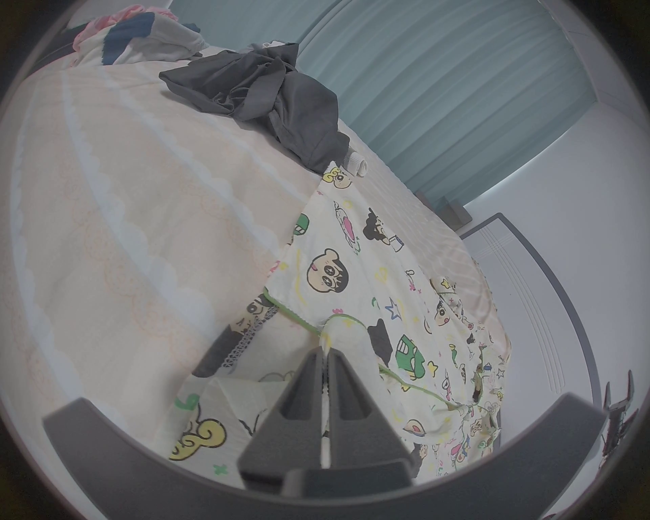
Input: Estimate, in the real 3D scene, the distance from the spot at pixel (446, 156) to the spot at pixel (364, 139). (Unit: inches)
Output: 25.3 inches
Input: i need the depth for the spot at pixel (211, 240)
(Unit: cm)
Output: 10.3 centimetres
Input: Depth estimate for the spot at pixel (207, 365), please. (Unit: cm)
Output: 6.8 centimetres
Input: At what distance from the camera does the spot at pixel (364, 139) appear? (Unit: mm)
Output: 1101 millimetres
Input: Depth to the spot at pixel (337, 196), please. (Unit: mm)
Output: 213 millimetres
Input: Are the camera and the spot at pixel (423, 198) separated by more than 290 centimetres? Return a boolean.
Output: false
